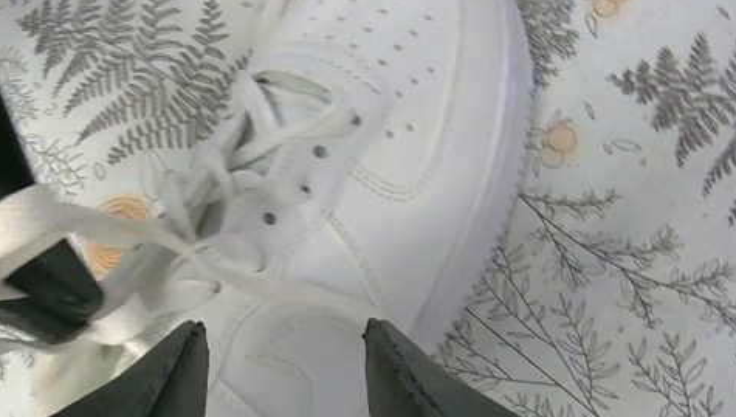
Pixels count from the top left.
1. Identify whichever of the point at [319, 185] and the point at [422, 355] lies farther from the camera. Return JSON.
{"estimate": "point at [319, 185]"}
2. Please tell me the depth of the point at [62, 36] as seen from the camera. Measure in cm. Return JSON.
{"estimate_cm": 32.8}
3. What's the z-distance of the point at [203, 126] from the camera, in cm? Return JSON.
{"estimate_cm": 29.9}
